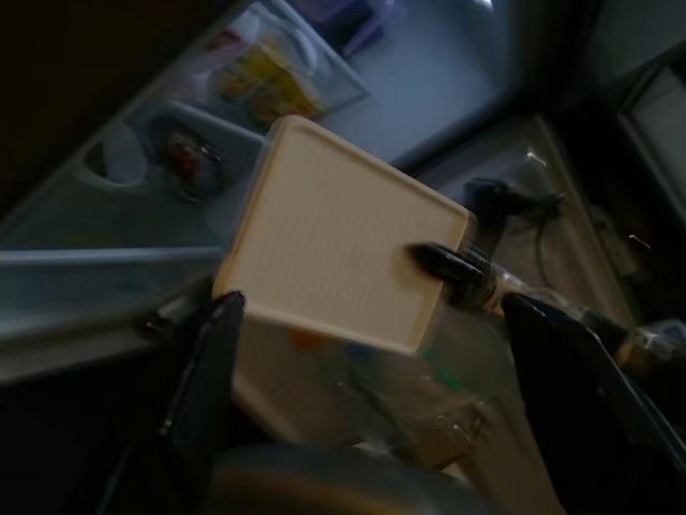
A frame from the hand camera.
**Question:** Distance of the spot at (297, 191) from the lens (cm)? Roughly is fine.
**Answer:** Close to 35 cm.

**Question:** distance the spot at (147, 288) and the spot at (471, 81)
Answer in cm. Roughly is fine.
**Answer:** 82 cm

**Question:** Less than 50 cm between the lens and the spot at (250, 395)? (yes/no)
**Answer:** No

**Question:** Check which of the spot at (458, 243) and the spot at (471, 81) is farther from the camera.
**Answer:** That would be the spot at (471, 81).

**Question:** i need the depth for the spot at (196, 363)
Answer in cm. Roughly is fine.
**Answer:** Close to 8 cm.

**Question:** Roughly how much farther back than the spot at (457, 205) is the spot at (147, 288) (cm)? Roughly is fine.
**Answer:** Something like 56 cm.

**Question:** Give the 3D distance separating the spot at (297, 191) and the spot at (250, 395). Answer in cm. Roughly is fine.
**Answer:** I get 91 cm.

